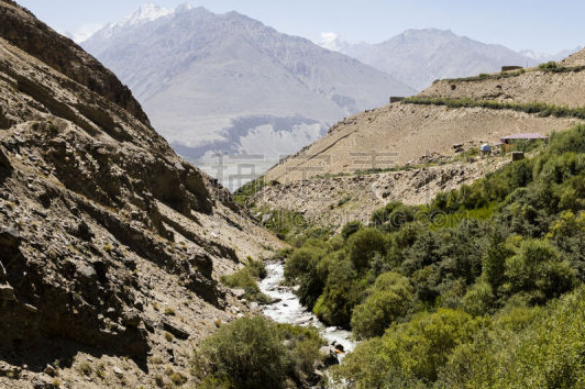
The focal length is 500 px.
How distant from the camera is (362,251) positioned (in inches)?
2145

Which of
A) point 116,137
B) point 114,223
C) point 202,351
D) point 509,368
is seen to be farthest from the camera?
point 116,137

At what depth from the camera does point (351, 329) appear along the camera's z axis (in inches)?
1769

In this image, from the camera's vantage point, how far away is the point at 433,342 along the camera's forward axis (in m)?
28.9

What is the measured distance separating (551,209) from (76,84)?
4981 cm

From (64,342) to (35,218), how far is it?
7.29m

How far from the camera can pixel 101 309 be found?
2709 centimetres

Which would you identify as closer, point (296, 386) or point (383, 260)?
point (296, 386)

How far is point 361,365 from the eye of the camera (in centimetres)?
3125

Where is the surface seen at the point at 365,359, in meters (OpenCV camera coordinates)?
(4.73, 10.62, 31.53)

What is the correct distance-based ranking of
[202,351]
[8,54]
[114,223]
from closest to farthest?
[202,351]
[114,223]
[8,54]

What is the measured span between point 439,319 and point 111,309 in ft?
62.5

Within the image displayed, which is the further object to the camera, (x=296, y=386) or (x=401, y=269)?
(x=401, y=269)

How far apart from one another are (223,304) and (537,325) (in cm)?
2454

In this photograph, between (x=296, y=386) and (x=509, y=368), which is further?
(x=296, y=386)

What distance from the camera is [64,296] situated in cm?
2506

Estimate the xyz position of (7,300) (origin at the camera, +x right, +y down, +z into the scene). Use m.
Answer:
(-12.10, 4.53, 22.44)

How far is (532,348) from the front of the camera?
18993mm

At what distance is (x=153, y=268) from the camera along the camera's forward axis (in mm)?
36789

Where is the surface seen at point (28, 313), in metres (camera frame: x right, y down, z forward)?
(-11.60, 5.28, 23.15)

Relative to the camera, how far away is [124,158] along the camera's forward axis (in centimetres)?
5093

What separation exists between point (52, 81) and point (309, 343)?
35.1 meters

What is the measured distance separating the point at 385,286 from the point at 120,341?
2375cm
